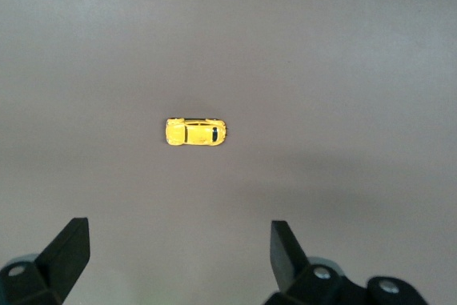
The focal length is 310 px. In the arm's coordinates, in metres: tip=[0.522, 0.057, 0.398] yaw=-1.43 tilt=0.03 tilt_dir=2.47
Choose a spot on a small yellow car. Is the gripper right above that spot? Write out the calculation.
Small yellow car: pixel (195, 131)
Where the gripper would land: (199, 116)
Gap right in the image ≈ -0.006 m
Gap up in the image ≈ -0.020 m
Image right, in the arm's axes = (cos(yaw), sin(yaw)) = (cos(-1.43), sin(-1.43)) = (0.140, -0.990)
Image up, in the arm's axes = (-sin(yaw), cos(yaw)) = (0.990, 0.140)
Move = gap right · image right + gap up · image up = -0.006 · (0.140, -0.990) + (-0.020) · (0.990, 0.140) = (-0.021, 0.003) m
New position = tip + move = (0.522, 0.057) + (-0.021, 0.003) = (0.501, 0.060) m
Distance to move = √((-0.021)² + 0.003²) = 0.021 m
Lined up (within 0.02 m)? 0.021 ≥ 0.02, so no
